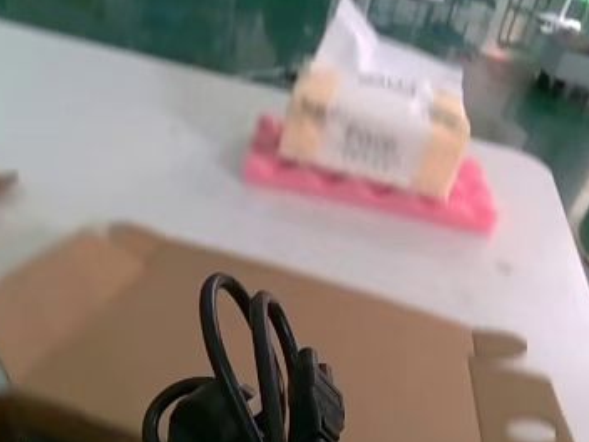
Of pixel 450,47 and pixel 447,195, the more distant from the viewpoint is pixel 450,47.
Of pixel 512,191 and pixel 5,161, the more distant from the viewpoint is pixel 512,191.
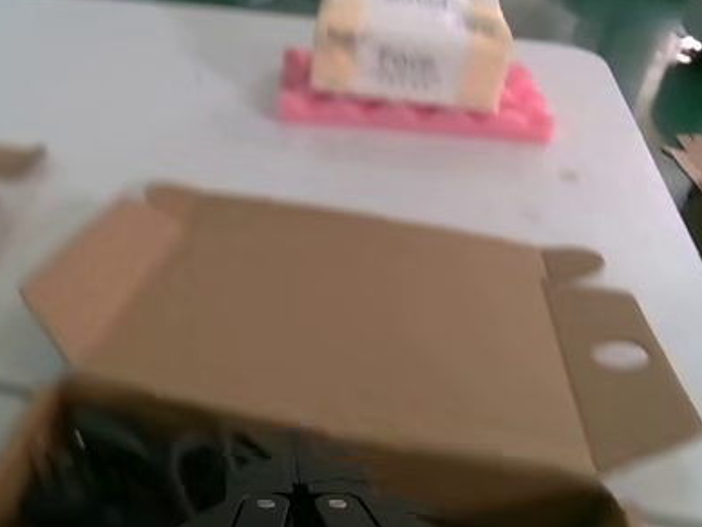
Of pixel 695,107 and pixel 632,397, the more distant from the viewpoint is pixel 695,107.
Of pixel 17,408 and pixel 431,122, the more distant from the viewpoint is pixel 431,122.
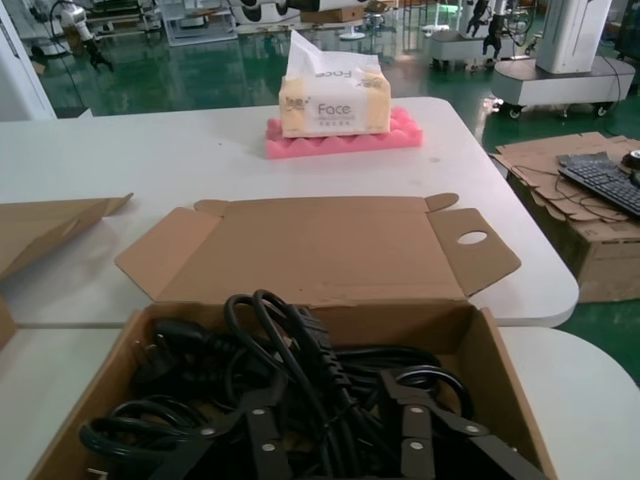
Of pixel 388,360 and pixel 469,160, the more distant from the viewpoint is pixel 469,160.
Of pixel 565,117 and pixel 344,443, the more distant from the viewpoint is pixel 565,117.
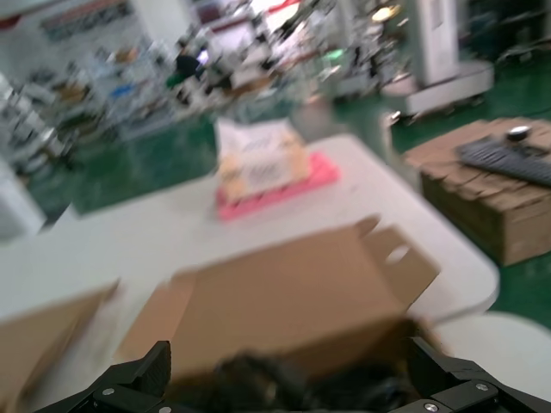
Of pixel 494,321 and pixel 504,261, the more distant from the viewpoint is pixel 504,261.
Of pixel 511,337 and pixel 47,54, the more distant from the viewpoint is pixel 47,54.
